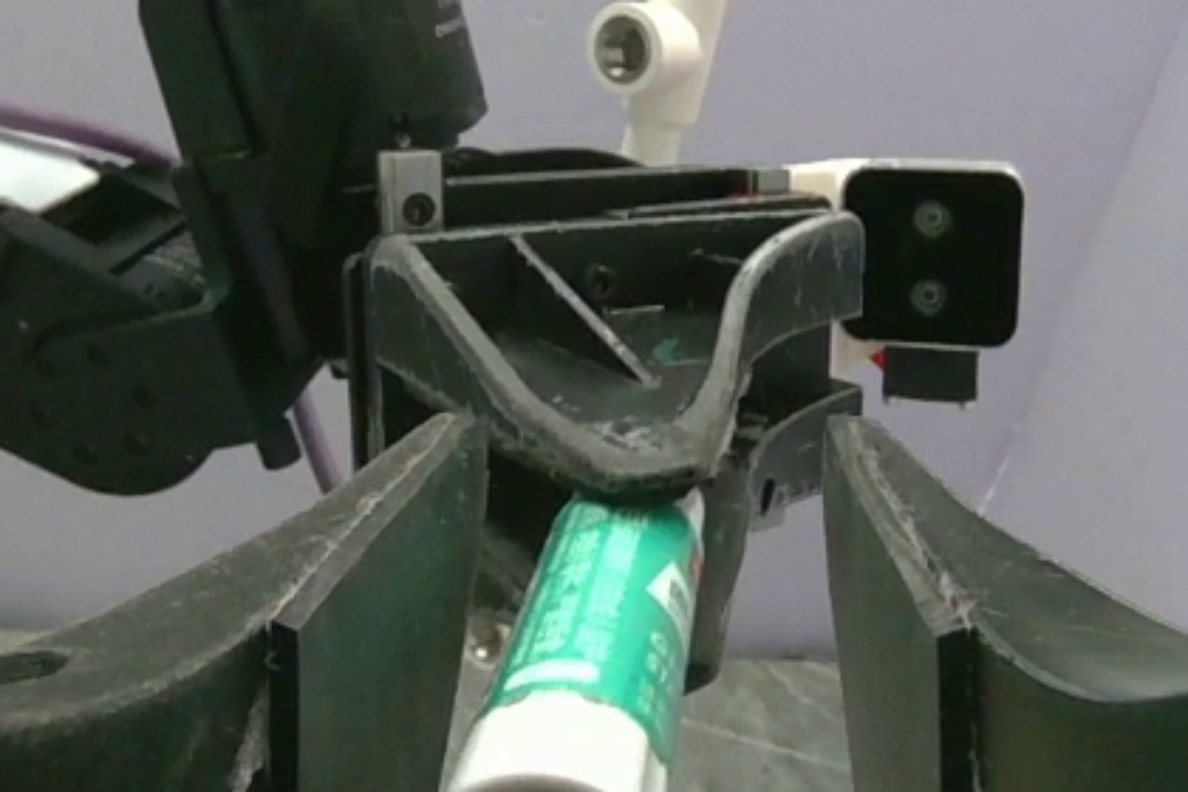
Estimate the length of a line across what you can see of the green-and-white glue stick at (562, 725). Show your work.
Physical size ~ 1.8 cm
Endpoints: (482, 715), (675, 739)
Apparent size = sqrt((675 - 482)**2 + (739 - 715)**2) = 194 px
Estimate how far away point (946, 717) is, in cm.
7.6
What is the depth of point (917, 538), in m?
0.10
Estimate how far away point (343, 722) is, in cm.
9.1
